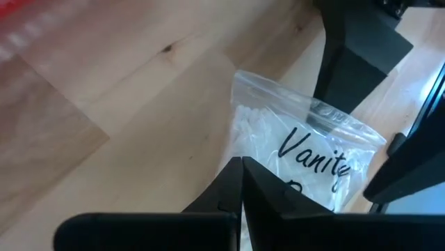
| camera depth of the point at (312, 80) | 16.4 cm. |
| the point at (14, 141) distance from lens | 8.7 cm. |
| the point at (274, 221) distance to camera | 6.0 cm. |
